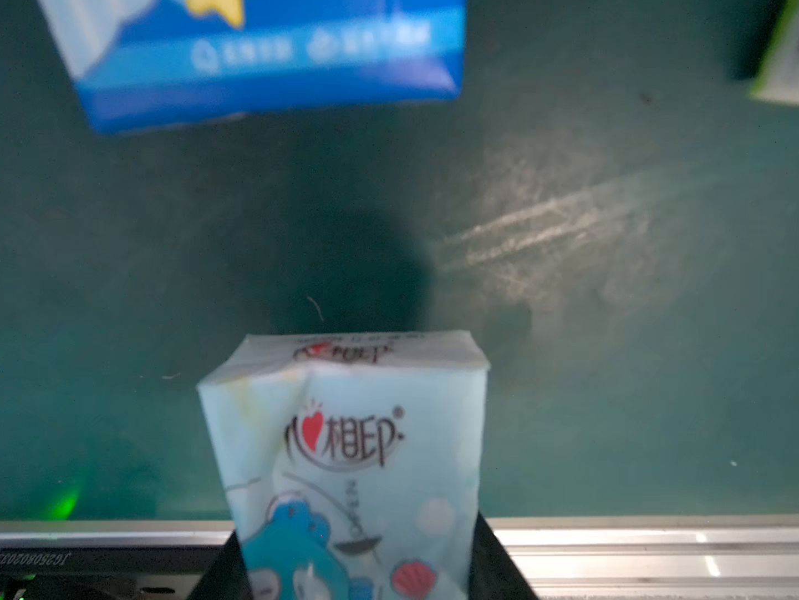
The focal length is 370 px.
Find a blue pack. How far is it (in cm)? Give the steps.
Position in the image: (200, 27)
Opposite edges: (52, 33), (463, 33)
Apparent span = 463 - 52 = 411 px
Actual span: about 5.1 cm
Distance = focal length * actual span / apparent span = 370 * 5.1 / 411 = 4.6 cm
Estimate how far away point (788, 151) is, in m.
0.07
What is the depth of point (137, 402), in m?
0.12
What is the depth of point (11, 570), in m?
0.17
